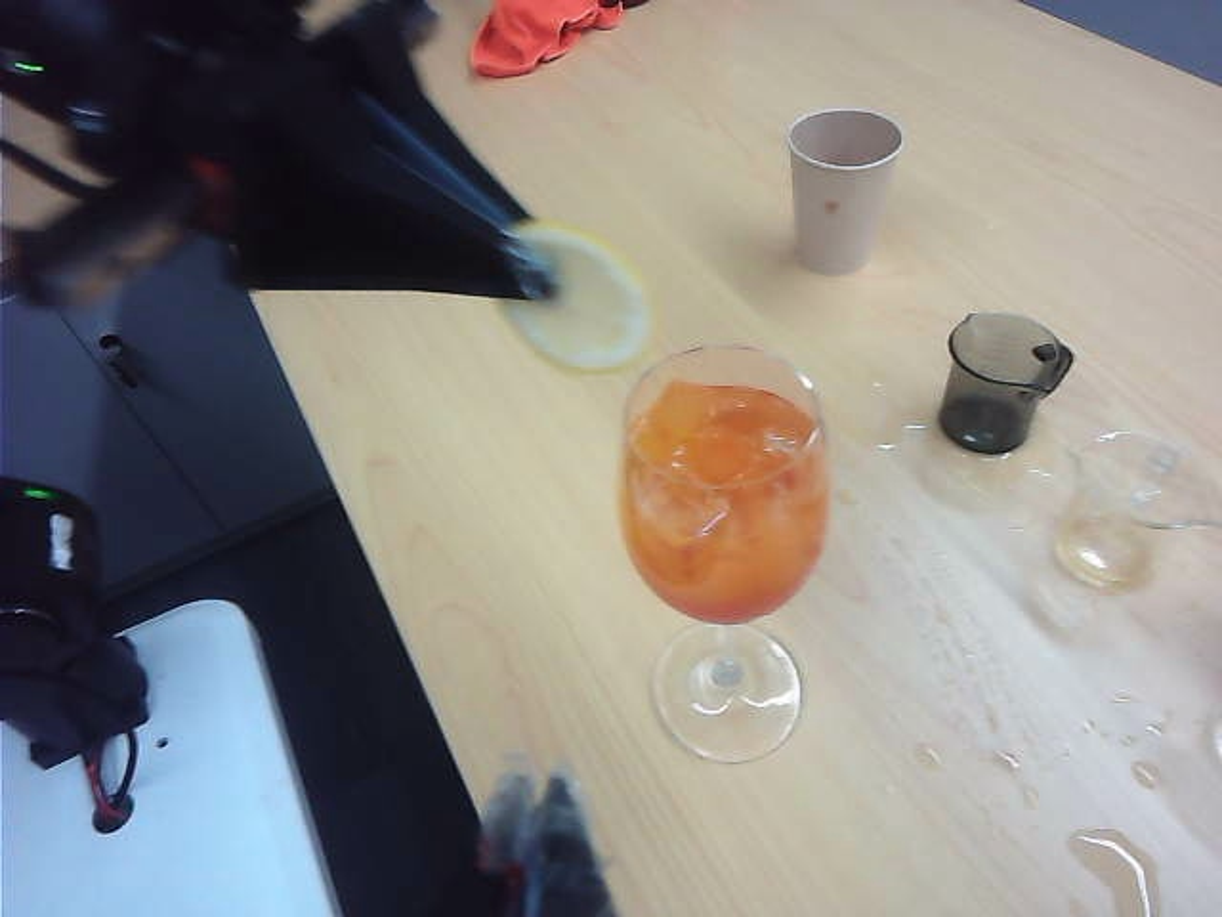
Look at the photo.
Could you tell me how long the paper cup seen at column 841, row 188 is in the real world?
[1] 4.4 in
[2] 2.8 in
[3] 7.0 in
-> [1] 4.4 in
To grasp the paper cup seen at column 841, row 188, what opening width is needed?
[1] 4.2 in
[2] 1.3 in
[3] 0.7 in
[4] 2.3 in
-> [4] 2.3 in
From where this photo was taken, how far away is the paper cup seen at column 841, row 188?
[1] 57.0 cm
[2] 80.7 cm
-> [1] 57.0 cm
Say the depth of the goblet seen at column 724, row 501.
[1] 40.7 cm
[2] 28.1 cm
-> [2] 28.1 cm
